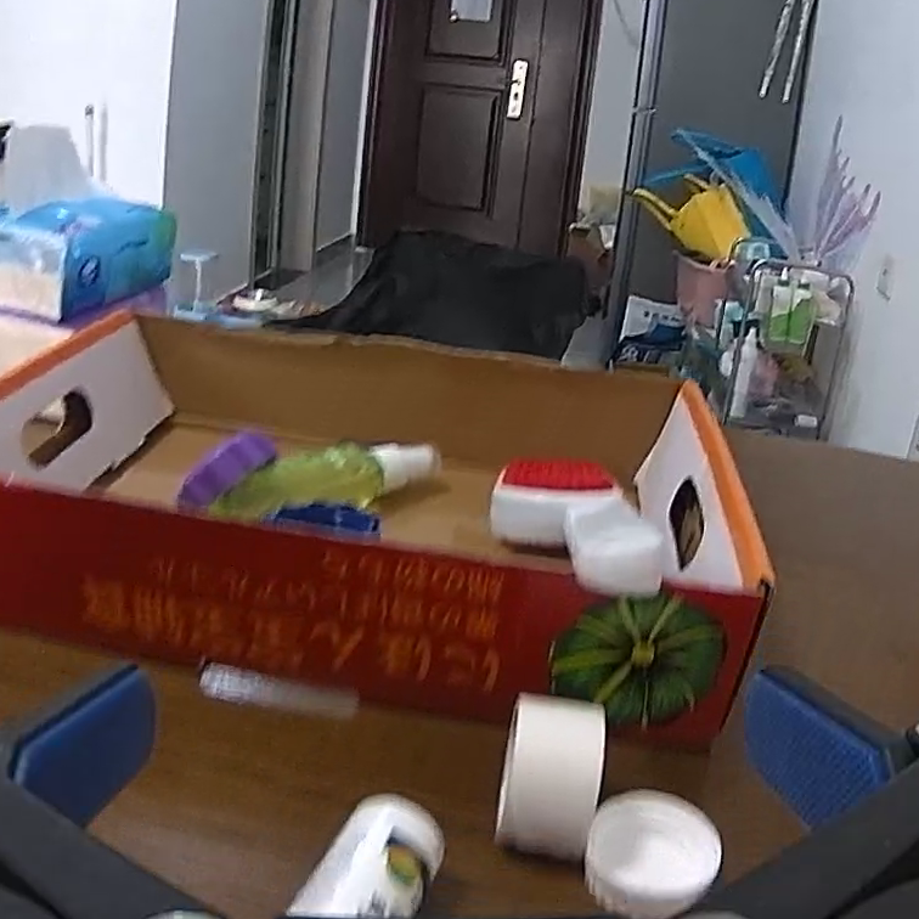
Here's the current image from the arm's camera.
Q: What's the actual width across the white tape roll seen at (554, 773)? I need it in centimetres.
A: 2.9
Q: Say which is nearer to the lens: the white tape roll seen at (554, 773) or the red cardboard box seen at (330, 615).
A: white tape roll
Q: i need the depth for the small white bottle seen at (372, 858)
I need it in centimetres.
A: 22.0
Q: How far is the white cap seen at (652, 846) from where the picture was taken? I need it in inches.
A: 9.7
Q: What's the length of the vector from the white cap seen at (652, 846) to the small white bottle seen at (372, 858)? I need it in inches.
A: 3.4
